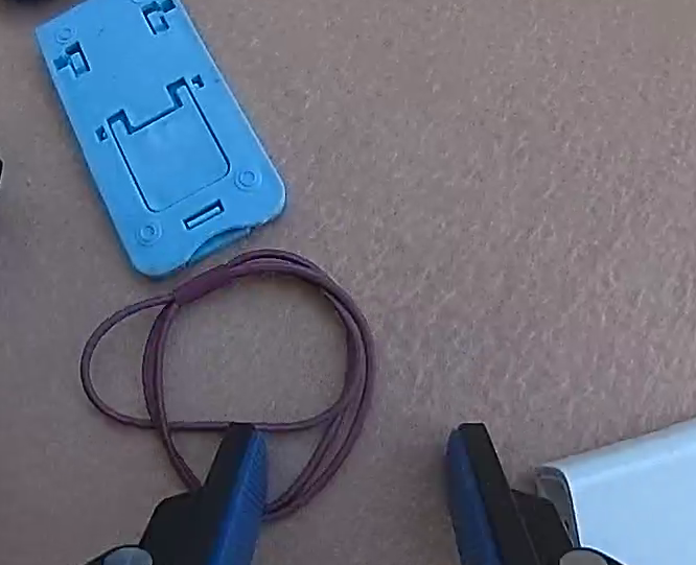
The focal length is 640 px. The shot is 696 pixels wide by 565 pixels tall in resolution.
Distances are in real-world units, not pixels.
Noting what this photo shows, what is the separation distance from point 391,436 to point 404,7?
0.337ft

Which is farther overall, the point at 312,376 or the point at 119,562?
the point at 312,376

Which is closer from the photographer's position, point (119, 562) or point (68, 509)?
point (119, 562)

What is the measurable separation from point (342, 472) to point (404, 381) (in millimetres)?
22

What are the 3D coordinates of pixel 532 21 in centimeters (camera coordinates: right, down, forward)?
(4.7, -6.7, 15.1)

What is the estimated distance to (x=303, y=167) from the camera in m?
0.141

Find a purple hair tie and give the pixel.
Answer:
(237,358)

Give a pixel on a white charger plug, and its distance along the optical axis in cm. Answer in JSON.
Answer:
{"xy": [681, 515], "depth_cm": 10.1}

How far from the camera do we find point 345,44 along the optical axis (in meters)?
0.149

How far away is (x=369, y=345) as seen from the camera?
0.427ft

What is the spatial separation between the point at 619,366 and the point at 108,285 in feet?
0.367

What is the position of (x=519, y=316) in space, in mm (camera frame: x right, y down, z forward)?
(36, 7, 132)

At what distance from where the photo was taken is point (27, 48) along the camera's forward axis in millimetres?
150

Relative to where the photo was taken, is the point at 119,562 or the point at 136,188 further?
the point at 136,188

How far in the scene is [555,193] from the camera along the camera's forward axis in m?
0.139

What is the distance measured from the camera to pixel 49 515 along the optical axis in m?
0.122

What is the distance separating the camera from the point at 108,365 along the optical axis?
0.130 m

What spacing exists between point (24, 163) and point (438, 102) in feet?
0.330

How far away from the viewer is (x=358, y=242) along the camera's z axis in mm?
136
